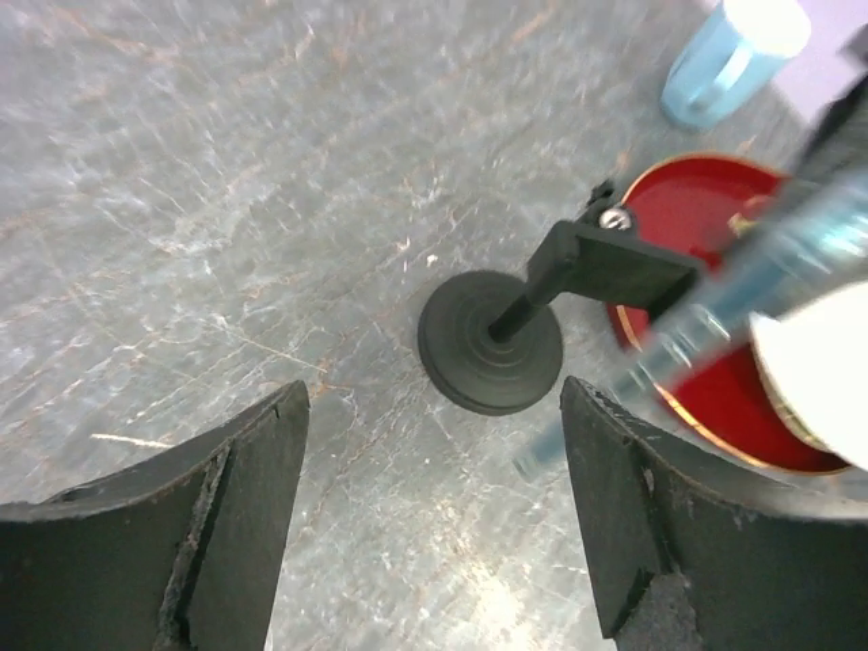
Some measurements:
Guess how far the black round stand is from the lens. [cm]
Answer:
38.1 cm.
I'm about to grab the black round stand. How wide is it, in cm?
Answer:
11.0 cm.
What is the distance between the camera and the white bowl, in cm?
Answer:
41.8 cm.
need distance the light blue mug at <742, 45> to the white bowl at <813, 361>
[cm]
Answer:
27.2 cm.
